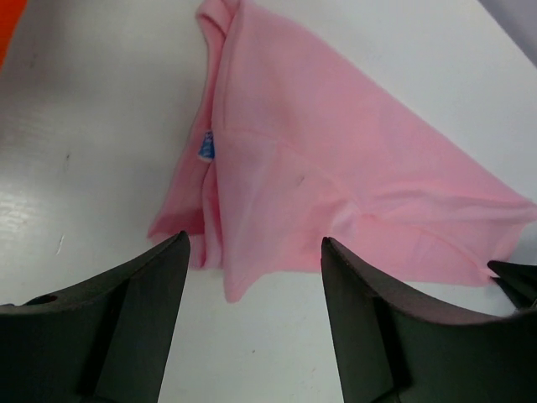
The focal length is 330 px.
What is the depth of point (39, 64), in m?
0.187
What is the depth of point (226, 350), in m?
0.320
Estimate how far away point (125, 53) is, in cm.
20.5
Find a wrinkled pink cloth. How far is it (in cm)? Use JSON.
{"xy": [321, 157], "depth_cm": 30.5}
